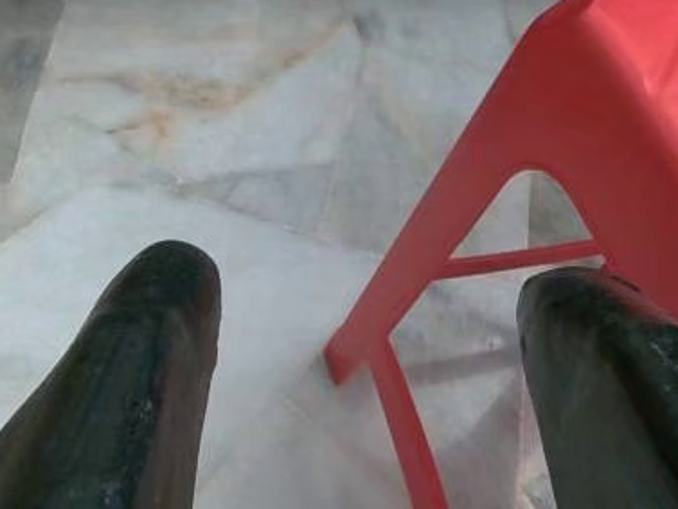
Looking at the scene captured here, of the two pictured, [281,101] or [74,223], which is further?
[281,101]

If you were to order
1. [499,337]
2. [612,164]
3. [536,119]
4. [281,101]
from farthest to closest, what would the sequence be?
[281,101]
[499,337]
[536,119]
[612,164]

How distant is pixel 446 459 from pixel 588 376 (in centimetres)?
61.8

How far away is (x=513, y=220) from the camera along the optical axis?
2.732 ft

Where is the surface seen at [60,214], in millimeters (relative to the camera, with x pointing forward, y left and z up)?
(752, 292, 41)

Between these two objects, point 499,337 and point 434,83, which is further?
point 434,83

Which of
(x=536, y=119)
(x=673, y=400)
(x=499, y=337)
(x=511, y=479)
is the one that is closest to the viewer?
(x=673, y=400)

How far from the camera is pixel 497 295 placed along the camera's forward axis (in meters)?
0.769

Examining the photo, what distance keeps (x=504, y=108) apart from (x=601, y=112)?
77mm

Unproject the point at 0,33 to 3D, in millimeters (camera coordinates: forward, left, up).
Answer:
(874, 414, 270)

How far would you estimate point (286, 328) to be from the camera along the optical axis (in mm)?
718

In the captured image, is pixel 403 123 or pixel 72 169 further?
pixel 403 123

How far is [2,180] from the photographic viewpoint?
76.5cm

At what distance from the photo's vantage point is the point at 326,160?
2.764 ft

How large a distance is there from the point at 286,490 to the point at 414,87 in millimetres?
527

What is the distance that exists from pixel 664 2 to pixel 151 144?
611mm

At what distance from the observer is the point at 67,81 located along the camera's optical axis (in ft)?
2.786

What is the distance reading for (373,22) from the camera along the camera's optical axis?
98.2cm

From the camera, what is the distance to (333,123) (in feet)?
2.871

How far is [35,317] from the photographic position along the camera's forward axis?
2.255 feet

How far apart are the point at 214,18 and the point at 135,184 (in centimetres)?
28.4

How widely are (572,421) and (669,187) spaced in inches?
8.43

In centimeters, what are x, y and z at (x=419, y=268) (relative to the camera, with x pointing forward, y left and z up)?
(50.2, -5.4, -1.0)
